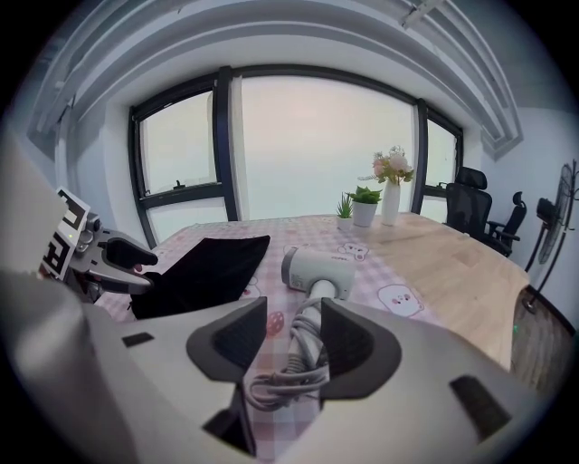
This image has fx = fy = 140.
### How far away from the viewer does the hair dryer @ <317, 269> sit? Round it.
20 cm.

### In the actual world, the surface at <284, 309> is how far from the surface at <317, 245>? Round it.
23 cm.

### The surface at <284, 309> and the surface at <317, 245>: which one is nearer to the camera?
The surface at <284, 309>.

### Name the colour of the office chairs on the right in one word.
Black

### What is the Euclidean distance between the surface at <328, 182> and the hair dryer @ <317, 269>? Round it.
95 cm.

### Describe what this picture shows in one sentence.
A fisheye view from a gripper shows a hair dryer with a bundled cord and a black cloth-like item on a checked tablecloth, with potted plants, a vase of flowers, office chairs and large windows beyond.

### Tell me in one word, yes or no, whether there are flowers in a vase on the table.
Yes

